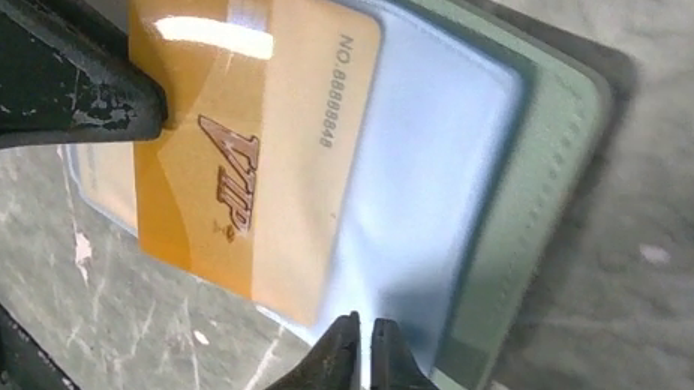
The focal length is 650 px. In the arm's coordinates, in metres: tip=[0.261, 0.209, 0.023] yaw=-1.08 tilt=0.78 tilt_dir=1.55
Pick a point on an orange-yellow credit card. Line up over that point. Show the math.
Orange-yellow credit card: pixel (257, 53)
Going straight down, the gripper lands at: (398, 307)
Offset right in the picture ≈ -0.025 m
Offset up in the picture ≈ 0.060 m
Picture right, in the arm's axes = (cos(yaw), sin(yaw)) = (cos(-1.08), sin(-1.08)) = (0.471, -0.882)
Picture up, in the arm's axes = (-sin(yaw), cos(yaw)) = (0.882, 0.471)
Move = offset right · picture right + offset up · picture up = -0.025 · (0.471, -0.882) + 0.060 · (0.882, 0.471) = (0.041, 0.050) m
Goal = tip + move = (0.261, 0.209) + (0.041, 0.050) = (0.302, 0.259) m
Length of the move = √(0.041² + 0.050²) = 0.065 m
Lined up before the move (within 0.02 m)? 0.065 ≥ 0.02, so no
